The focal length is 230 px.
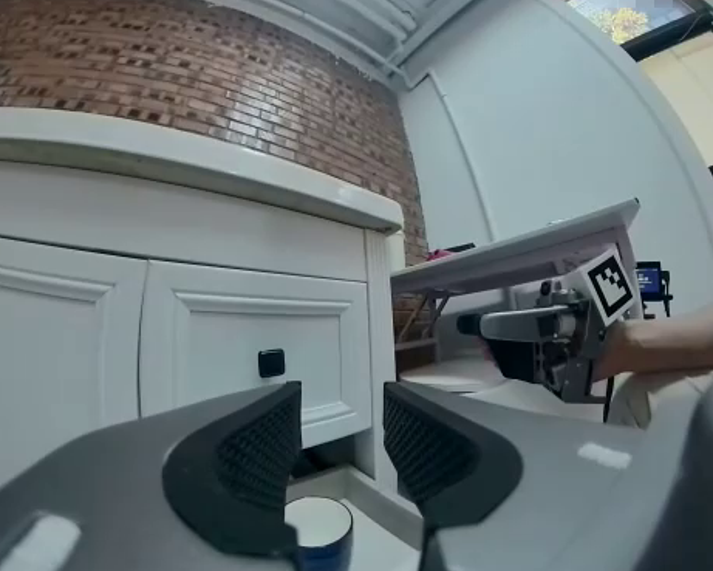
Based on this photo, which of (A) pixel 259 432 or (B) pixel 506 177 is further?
(B) pixel 506 177

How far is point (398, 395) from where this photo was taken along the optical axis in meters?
0.088

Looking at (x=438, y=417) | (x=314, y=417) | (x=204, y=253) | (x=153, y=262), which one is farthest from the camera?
(x=314, y=417)

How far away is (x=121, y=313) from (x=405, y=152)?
6.000ft

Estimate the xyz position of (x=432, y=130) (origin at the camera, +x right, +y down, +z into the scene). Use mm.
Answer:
(575, -1132, 1495)

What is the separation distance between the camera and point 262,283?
0.262 m

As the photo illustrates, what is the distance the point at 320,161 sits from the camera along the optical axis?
1023mm

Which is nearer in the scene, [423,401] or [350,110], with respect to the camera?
[423,401]

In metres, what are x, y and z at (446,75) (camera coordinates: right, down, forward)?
(0.744, -1.652, 1.407)

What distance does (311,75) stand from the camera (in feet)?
3.687

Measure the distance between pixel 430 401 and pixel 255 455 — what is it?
0.211ft

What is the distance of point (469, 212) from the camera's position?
1.287 m

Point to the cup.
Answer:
[317,545]

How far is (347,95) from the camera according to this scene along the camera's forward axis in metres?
1.294

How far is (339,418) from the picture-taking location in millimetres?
287

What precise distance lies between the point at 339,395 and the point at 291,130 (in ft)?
3.688

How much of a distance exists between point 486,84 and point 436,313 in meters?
1.595

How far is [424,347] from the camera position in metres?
1.129
